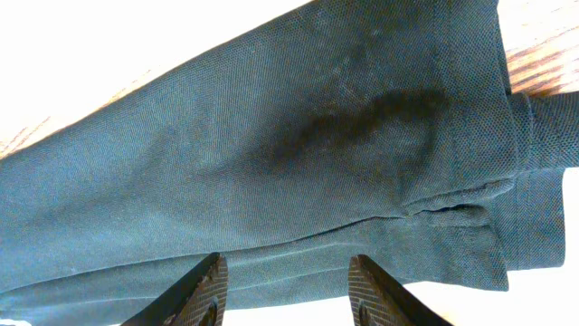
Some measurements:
Let me know the depth of the surface at [340, 93].
Answer:
132 mm
The surface at [314, 38] is how far from the surface at [164, 24]?
Answer:
67 mm
What is the distance between the camera and the surface at [314, 38]?
Answer:
120 mm
does the surface at [164, 24] sit closer to the lens than the surface at [175, 196] does
Return a boolean.
Answer:
true
Quick one: depth of the surface at [351, 228]?
Answer:
153 mm
Estimate the camera's range to the surface at [511, 28].
Answer:
111 mm
How far away from the viewer does the surface at [185, 66] sit?
Answer:
136 mm
